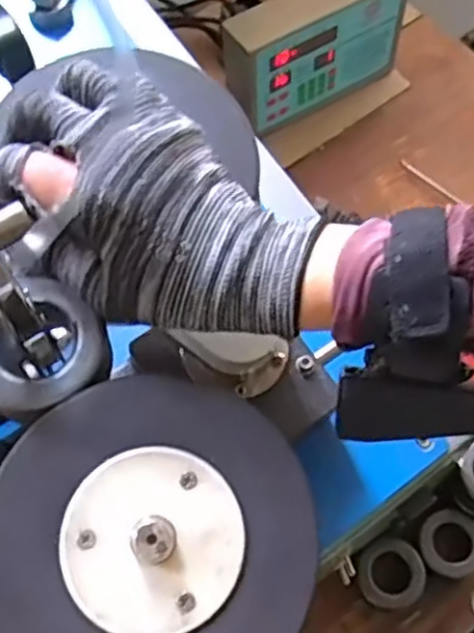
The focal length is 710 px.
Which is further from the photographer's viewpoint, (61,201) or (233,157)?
(233,157)

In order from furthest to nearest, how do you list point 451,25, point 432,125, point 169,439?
1. point 451,25
2. point 432,125
3. point 169,439

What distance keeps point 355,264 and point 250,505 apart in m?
0.106

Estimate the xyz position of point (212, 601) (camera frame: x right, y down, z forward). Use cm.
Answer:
(-0.9, 10.9, 27.4)

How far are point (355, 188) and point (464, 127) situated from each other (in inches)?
6.41

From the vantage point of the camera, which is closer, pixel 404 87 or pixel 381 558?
pixel 381 558

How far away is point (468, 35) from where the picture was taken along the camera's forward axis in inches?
61.34

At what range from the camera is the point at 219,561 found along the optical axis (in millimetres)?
279

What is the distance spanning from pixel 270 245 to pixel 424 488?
0.362 m

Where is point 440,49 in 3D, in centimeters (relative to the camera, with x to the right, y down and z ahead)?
(27.2, -35.5, 92.6)

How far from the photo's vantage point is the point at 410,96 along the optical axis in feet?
3.006

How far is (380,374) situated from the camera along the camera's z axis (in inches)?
11.62

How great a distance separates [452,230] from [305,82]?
63.1 cm

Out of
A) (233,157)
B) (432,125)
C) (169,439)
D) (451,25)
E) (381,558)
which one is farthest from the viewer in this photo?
(451,25)

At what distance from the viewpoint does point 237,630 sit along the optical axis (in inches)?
10.83

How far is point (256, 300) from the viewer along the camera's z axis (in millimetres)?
282

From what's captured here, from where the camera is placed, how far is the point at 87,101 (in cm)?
29.2

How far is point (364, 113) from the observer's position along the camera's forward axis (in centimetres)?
91.5

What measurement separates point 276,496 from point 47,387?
0.346 feet

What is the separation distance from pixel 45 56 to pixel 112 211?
0.440 m

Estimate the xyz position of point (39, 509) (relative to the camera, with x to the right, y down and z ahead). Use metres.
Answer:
(-0.078, 0.075, 0.280)

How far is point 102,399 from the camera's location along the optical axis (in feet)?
0.985
